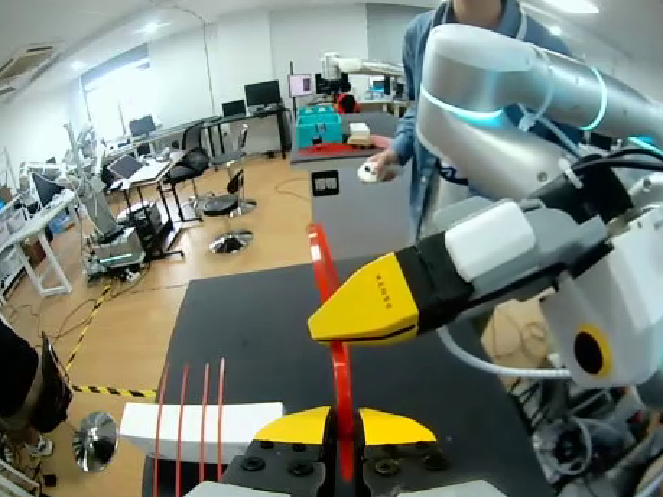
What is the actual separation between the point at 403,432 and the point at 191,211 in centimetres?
348.3

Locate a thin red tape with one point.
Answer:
(340, 373)

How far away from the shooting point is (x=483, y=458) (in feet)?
1.195

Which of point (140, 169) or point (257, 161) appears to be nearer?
point (140, 169)

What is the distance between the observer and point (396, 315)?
10.8 centimetres

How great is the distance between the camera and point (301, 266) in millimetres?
842

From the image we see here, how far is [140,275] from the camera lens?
2.268m

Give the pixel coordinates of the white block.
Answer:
(259,426)

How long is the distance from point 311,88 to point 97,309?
3858 mm

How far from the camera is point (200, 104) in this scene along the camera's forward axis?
14.781 ft

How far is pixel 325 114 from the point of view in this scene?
2.203 metres

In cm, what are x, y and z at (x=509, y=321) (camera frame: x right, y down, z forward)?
(108.5, 42.9, 160.8)

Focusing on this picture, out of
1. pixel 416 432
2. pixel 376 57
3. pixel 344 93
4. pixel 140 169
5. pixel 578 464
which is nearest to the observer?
pixel 416 432

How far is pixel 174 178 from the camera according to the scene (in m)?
2.655

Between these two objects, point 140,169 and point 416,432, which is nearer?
point 416,432

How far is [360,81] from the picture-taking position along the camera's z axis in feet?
15.281

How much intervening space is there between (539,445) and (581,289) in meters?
1.317

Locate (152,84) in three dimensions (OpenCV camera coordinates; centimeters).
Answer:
(-314.9, -294.5, 413.5)

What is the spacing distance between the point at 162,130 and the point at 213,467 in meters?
5.591
